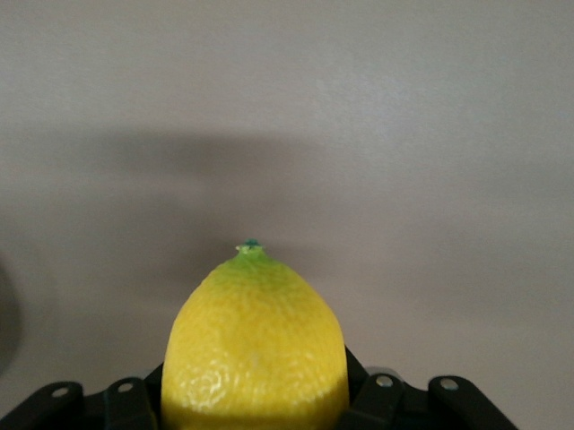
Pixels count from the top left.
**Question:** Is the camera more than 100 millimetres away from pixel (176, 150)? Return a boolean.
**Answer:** True

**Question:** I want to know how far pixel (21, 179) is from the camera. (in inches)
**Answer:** 11.0

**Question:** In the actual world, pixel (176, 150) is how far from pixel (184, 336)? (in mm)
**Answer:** 197

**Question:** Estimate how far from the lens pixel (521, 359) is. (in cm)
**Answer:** 30.6

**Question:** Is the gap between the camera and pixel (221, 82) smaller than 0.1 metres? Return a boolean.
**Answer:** False

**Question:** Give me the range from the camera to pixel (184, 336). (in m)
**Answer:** 0.104

